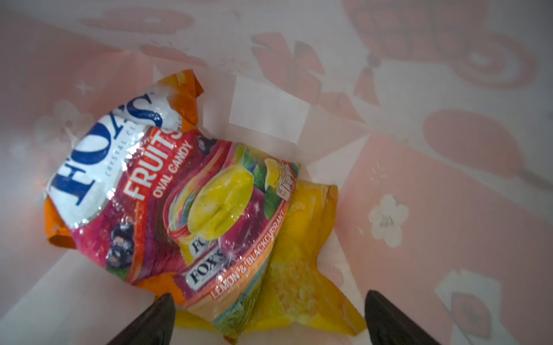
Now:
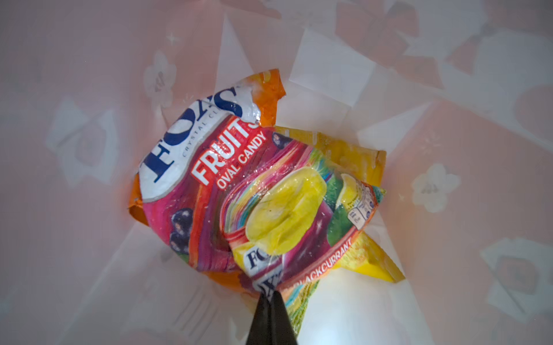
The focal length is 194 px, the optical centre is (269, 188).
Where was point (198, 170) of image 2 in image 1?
moved
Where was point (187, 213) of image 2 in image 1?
moved
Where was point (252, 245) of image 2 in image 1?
moved
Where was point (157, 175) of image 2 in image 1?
moved
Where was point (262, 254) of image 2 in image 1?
moved
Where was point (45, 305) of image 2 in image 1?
out of view
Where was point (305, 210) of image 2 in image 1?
moved
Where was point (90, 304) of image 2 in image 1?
out of view
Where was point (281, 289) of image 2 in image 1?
moved
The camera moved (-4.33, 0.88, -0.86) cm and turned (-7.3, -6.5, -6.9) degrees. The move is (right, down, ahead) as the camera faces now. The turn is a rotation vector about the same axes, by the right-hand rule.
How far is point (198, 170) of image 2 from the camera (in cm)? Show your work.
In image 1: it moved, so can't triangulate
Depth: about 10.7 cm
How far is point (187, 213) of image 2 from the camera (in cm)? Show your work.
In image 1: it moved, so can't triangulate
Depth: about 10.2 cm
